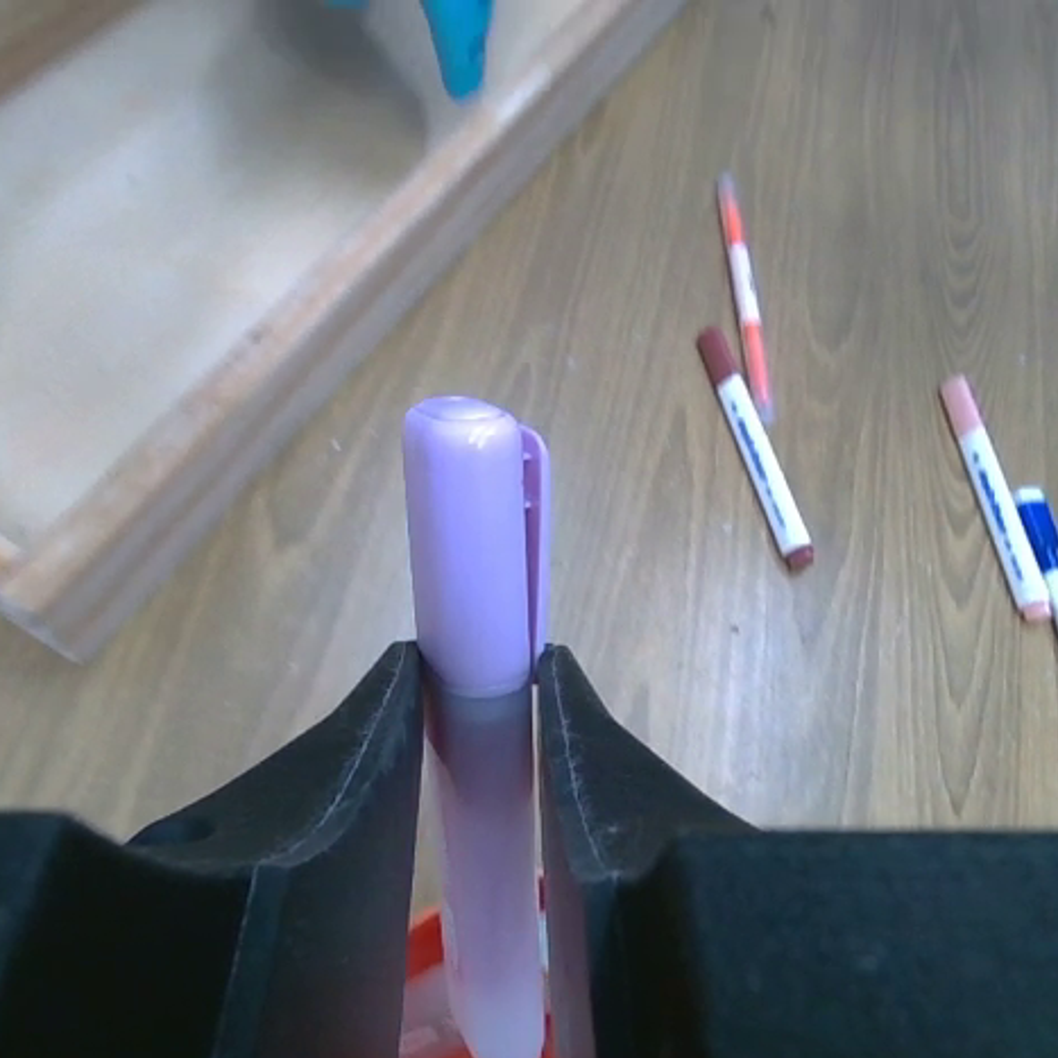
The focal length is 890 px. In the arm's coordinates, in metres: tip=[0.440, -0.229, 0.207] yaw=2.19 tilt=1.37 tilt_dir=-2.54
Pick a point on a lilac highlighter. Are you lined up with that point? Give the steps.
Lilac highlighter: at (476, 470)
Where the gripper would land if lowered straight down: (482, 666)
Gap right in the picture: about -0.004 m
Gap up in the picture: about 0.012 m
Picture right, in the arm's axes = (cos(yaw), sin(yaw)) = (cos(2.19), sin(2.19)) = (-0.580, 0.814)
Picture up, in the arm's axes = (-sin(yaw), cos(yaw)) = (-0.814, -0.580)
Move = gap right * picture right + gap up * picture up = -0.004 * (-0.580, 0.814) + 0.012 * (-0.814, -0.580) = (-0.007, -0.010) m
Target = tip + move = (0.440, -0.229) + (-0.007, -0.010) = (0.433, -0.239) m
Distance to move = sqrt((-0.007)^2 + (-0.010)^2) = 0.012 m
Lined up (within 0.02 m)? 0.012 < 0.02, so yes
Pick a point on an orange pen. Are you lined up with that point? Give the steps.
Orange pen: at (744, 277)
Where the gripper would land if lowered straight down: (482, 666)
Gap right in the picture: about 0.136 m
Gap up in the picture: about 0.272 m
Picture right, in the arm's axes = (cos(yaw), sin(yaw)) = (cos(2.19), sin(2.19)) = (-0.580, 0.814)
Picture up, in the arm's axes = (-sin(yaw), cos(yaw)) = (-0.814, -0.580)
Move = gap right * picture right + gap up * picture up = 0.136 * (-0.580, 0.814) + 0.272 * (-0.814, -0.580) = (-0.300, -0.047) m
Target = tip + move = (0.440, -0.229) + (-0.300, -0.047) = (0.140, -0.276) m
Distance to move = sqrt((-0.300)^2 + (-0.047)^2) = 0.304 m
Lined up (within 0.02 m)? 0.304 >= 0.02, so no
